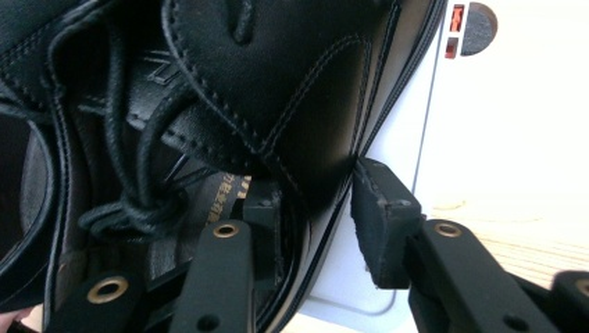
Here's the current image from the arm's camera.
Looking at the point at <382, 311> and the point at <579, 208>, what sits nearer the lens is the point at <382, 311>.
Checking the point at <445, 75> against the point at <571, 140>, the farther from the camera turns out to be the point at <571, 140>.
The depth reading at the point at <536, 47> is 26.9 cm.
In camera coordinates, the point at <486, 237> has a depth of 29.3 cm.
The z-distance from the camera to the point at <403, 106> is 15.0 cm.
